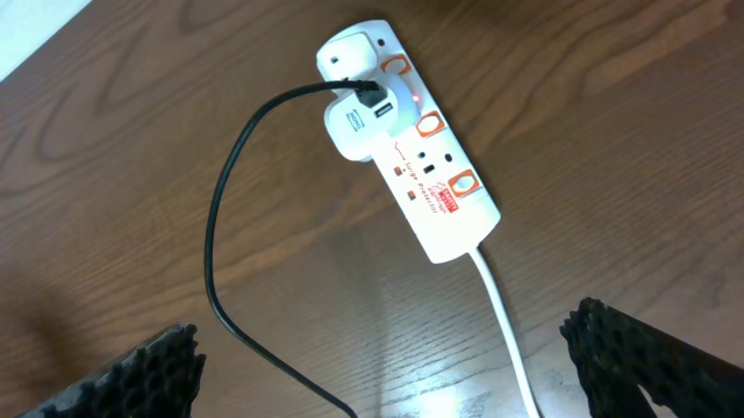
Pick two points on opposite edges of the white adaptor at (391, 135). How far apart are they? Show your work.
Real size ≈ 20.4 cm
Opposite edges: (333, 36), (462, 253)
Size in the image = √((462 − 333)² + (253 − 36)²) = 252 px
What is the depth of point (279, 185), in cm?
35.6
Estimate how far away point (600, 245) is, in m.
0.291
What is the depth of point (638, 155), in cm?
28.2
